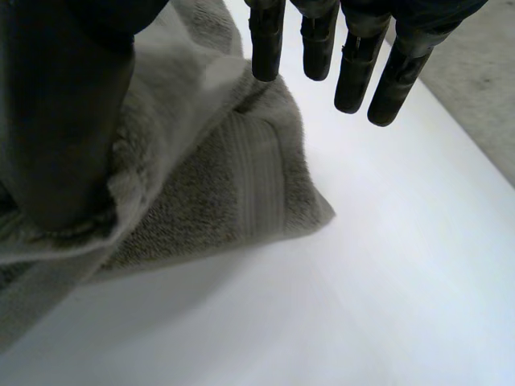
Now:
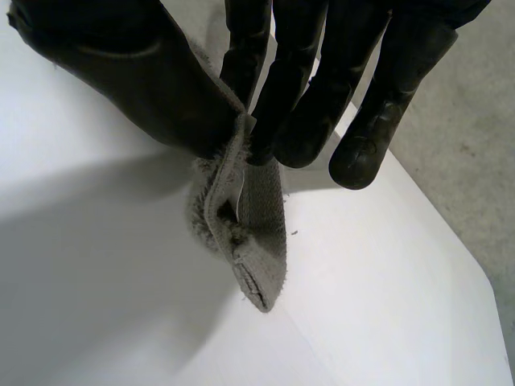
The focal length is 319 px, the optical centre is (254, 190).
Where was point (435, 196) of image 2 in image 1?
out of view
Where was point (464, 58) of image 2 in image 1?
out of view
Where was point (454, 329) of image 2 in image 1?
out of view
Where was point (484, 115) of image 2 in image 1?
out of view
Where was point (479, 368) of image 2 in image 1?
out of view
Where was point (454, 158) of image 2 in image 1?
out of view
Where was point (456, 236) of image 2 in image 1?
out of view
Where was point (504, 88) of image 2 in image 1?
out of view
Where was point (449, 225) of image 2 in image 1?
out of view
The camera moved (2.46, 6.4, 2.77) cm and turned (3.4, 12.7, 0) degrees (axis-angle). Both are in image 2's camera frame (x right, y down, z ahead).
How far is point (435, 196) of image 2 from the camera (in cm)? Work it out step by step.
Same point in image 1: out of view, so can't triangulate
Depth by eye ≈ 62.3 cm
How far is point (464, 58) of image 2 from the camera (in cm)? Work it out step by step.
Same point in image 1: out of view, so can't triangulate
Depth by eye ≈ 54.2 cm
